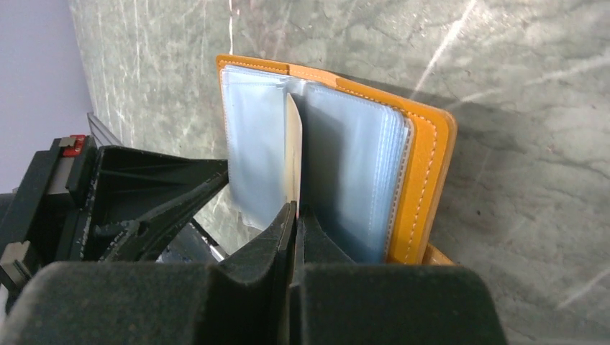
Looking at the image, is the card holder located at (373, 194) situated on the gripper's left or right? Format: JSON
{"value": "right"}

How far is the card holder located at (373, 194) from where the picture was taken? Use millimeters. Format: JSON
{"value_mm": 114}

